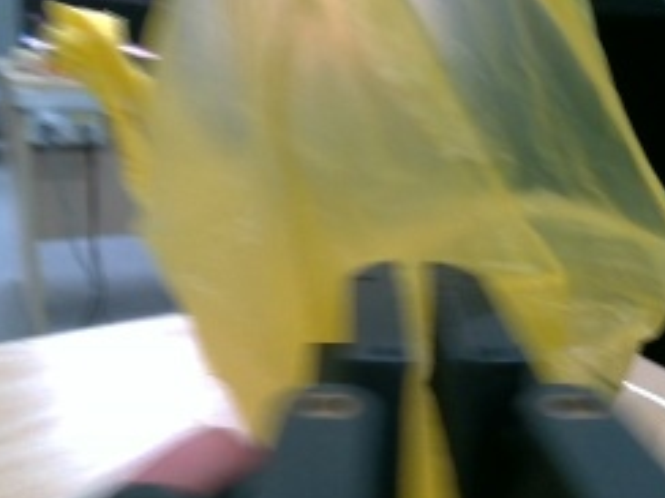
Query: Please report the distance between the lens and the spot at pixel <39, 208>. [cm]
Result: Around 157.6 cm
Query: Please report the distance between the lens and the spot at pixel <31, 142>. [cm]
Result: Around 149.2 cm
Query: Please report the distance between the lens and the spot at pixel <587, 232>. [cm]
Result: Around 12.7 cm
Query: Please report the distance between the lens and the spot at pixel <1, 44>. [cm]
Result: Around 313.3 cm
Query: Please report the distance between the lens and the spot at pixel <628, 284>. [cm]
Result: Around 12.4 cm
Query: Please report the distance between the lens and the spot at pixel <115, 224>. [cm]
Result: Around 162.7 cm
